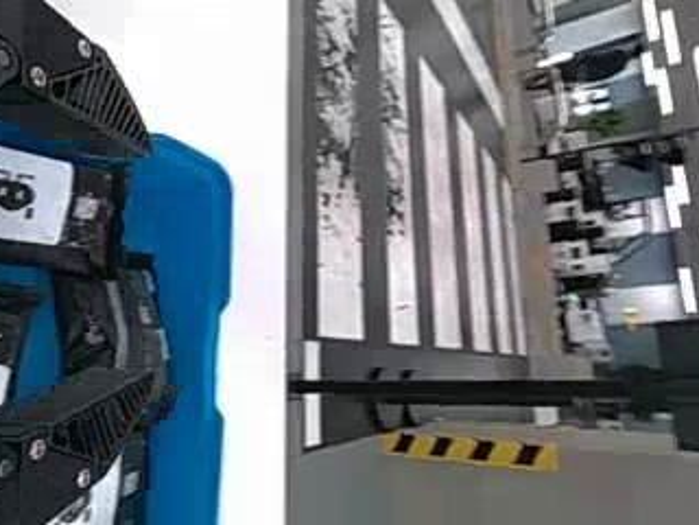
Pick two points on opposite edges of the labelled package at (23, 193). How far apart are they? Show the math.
Real span ≈ 6.7 cm
Edges: (17, 261), (28, 154)
Apparent span = √((28 - 17)² + (261 - 154)²) = 108 px
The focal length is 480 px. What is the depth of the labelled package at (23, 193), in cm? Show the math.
Depth = focal length × real span / apparent span = 480 × 6.7 / 108 = 29.8 cm
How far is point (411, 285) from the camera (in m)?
3.032
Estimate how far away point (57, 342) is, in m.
0.337
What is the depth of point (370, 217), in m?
2.654
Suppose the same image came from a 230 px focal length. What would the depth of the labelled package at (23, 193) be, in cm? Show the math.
Depth = focal length × real span / apparent span = 230 × 6.7 / 108 = 14.3 cm
